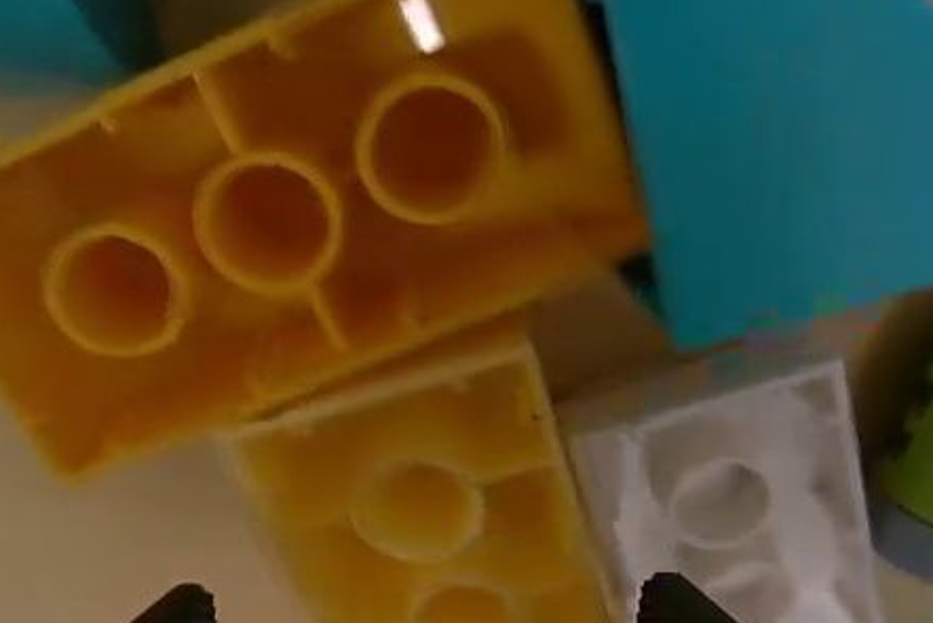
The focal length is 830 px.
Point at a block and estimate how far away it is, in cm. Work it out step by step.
Position in the image: (381, 165)
Edge pixels: (206, 47), (357, 368)
Span in pixels = √((357 − 206)² + (368 − 47)²) = 355 px
Physical span ≈ 3.4 cm
Distance from the camera = focal length × physical span ÷ span in pixels = 830 × 3.4 ÷ 355 = 7.9 cm
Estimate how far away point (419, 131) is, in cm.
8.1
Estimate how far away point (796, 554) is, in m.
0.107
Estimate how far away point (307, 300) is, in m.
0.090
